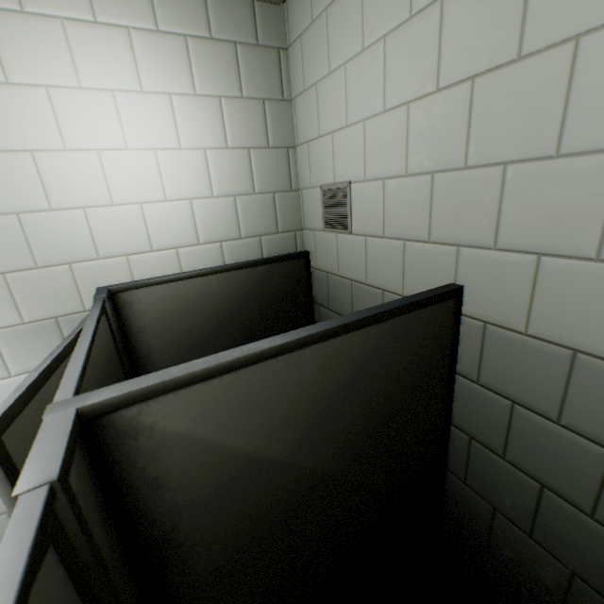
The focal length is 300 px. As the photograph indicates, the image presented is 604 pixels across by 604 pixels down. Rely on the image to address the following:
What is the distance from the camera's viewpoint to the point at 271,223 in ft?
6.29

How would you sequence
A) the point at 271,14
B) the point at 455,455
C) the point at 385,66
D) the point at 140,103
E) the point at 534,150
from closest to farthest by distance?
the point at 534,150, the point at 385,66, the point at 455,455, the point at 140,103, the point at 271,14

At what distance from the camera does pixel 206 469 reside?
0.76 meters

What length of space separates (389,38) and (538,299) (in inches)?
41.8

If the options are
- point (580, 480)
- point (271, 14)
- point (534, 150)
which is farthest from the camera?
point (271, 14)

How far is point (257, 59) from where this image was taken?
5.39 feet

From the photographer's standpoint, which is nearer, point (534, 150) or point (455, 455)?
point (534, 150)

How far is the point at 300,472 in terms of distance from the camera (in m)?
0.92

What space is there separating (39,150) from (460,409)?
6.91ft

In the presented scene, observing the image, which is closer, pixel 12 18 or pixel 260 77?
pixel 12 18

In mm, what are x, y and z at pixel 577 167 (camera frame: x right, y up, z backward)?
(674, 329, -740)

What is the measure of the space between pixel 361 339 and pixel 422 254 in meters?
0.53

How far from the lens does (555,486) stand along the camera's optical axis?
0.96 metres

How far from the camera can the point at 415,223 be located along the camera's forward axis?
120 cm

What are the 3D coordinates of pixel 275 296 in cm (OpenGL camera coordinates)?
(-17, 3, -195)

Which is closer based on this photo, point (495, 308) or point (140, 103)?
point (495, 308)

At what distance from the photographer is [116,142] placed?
1447 mm

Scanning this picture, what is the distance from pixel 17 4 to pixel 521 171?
1.95 meters

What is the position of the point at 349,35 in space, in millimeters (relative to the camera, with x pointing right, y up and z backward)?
(202, 1131, -1281)

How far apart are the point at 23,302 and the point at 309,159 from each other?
5.37 ft

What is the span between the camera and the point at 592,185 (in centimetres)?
72

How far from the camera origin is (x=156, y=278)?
5.20ft

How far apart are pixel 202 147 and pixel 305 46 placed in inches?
29.2
